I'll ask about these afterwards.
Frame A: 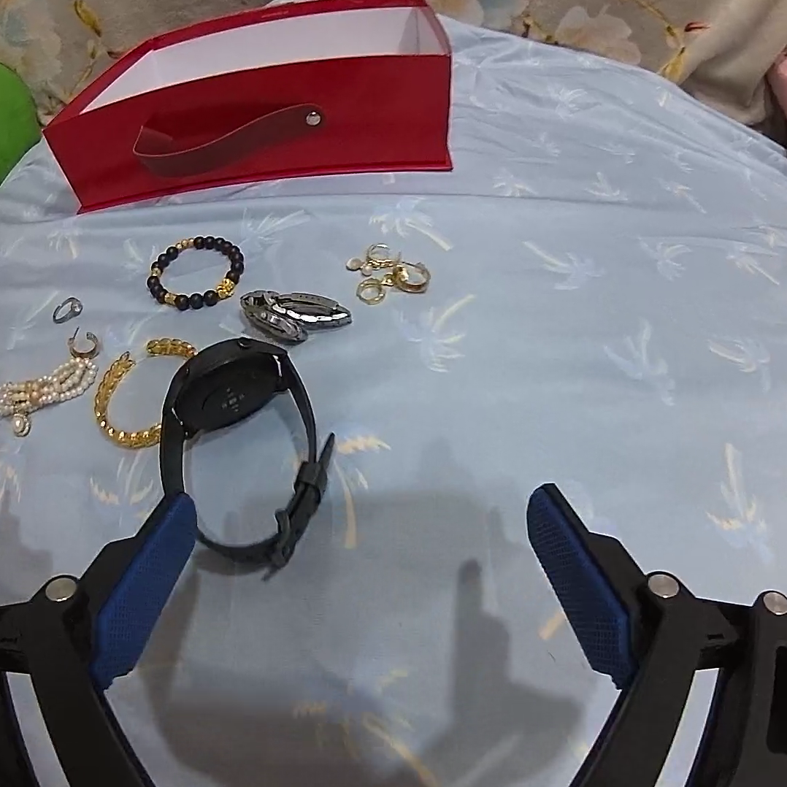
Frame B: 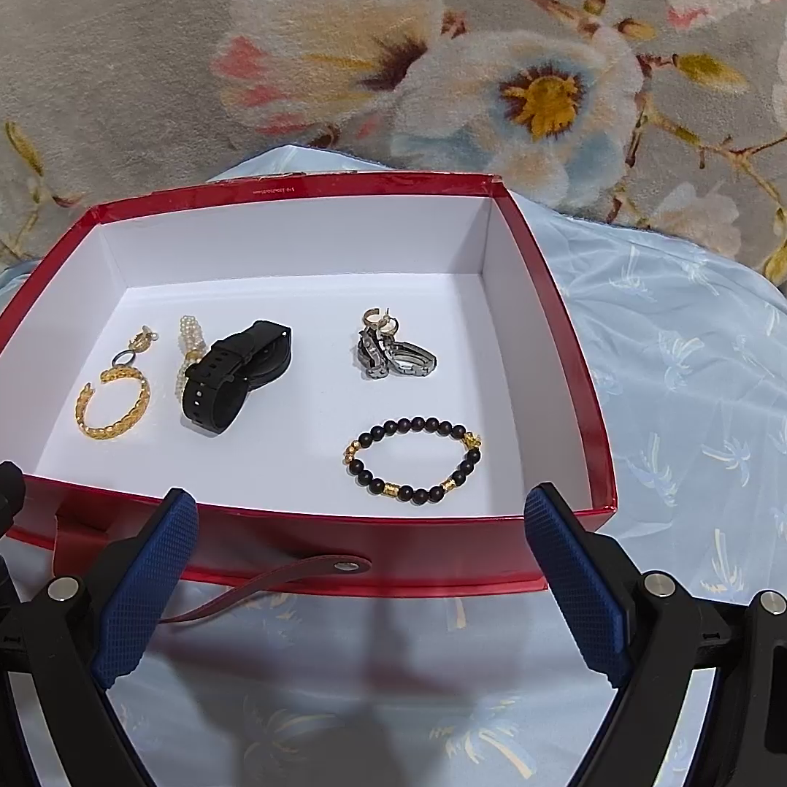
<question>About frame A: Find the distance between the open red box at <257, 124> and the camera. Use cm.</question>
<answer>26.8 cm.</answer>
